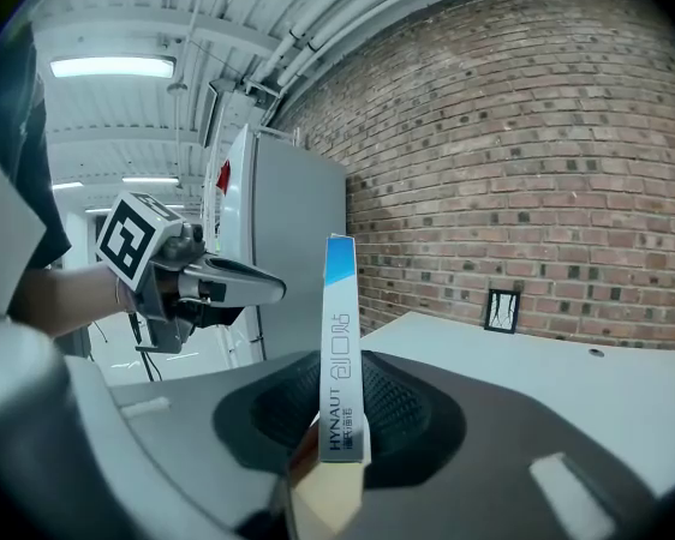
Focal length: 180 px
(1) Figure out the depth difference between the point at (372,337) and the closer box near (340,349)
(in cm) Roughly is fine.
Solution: 48 cm
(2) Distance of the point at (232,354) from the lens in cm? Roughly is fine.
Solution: 108 cm
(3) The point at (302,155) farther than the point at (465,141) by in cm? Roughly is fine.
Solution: 21 cm
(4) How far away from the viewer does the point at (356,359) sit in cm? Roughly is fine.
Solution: 10 cm
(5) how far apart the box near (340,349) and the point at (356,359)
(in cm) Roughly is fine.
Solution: 1 cm
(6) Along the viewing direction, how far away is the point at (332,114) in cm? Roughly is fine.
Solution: 104 cm
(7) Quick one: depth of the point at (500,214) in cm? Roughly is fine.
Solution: 48 cm
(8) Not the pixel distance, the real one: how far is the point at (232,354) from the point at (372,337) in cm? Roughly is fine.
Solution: 102 cm
